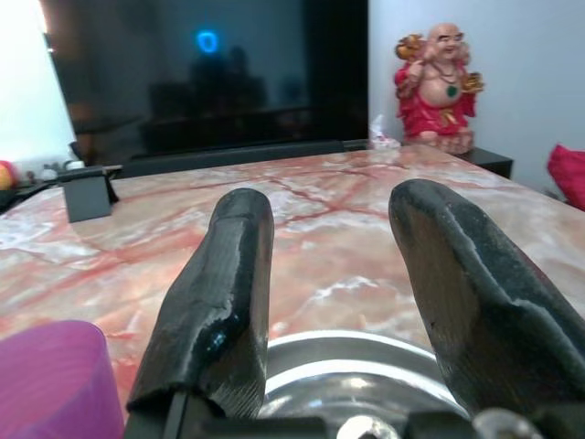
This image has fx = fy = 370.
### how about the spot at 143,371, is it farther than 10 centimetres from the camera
nope

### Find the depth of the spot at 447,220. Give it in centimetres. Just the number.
7.3

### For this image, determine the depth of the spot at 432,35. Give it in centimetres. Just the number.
126.8

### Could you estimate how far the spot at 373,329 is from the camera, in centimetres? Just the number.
29.0

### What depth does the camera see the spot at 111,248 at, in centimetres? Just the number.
48.4

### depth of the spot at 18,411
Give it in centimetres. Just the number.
17.6

